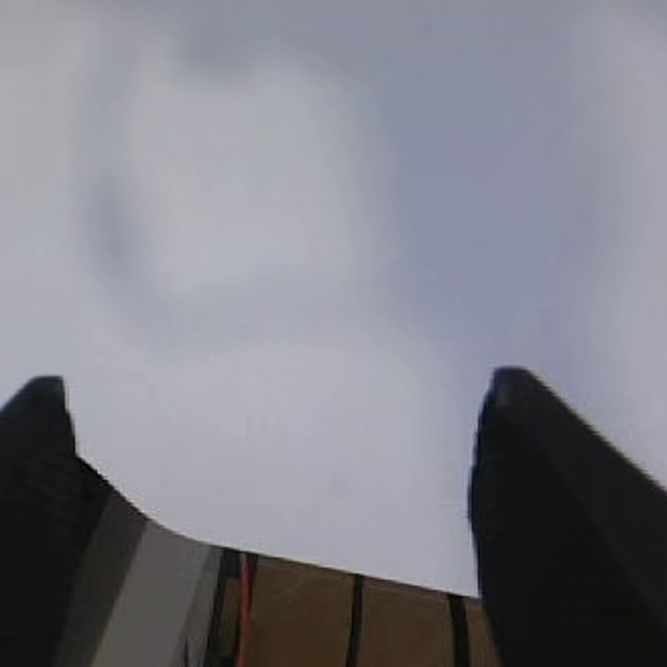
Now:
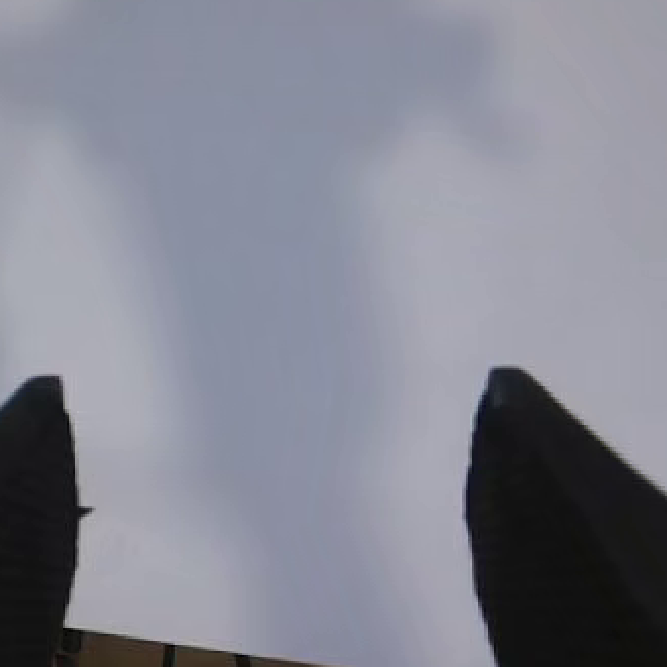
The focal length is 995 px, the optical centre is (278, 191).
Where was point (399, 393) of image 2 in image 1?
[639, 341]
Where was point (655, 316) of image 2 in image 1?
out of view
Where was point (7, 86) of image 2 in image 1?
[215, 5]
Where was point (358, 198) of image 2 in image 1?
[601, 125]
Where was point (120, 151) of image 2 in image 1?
[336, 75]
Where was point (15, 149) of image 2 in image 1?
[224, 74]
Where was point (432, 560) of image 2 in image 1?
hidden
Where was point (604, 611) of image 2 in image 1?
on the gripper
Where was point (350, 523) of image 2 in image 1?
hidden
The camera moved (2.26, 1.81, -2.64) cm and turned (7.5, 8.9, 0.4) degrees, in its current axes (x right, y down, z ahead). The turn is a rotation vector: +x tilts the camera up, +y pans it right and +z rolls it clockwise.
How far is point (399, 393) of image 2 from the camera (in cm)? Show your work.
In image 1: (639, 341)
Lens distortion: small
Corrected for the turn = (639, 341) rotated by (-7.5, -8.9, -0.4) degrees = (481, 466)
Parallax in x = 481 - 399 = 82 px
Pixels from centre = 481 - 278 = 203 px
Depth = (focal length × move right - pixels from centre × move ahead) / parallax = (995 × 2.26 - 203 × (-2.64)) / 82 = (2248.7 - (-535.92)) / 82 = 2784.62 / 82 = 34.0 cm
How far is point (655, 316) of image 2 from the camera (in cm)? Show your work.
In image 1: out of view, so can't triangulate
Depth ≈ 35.8 cm
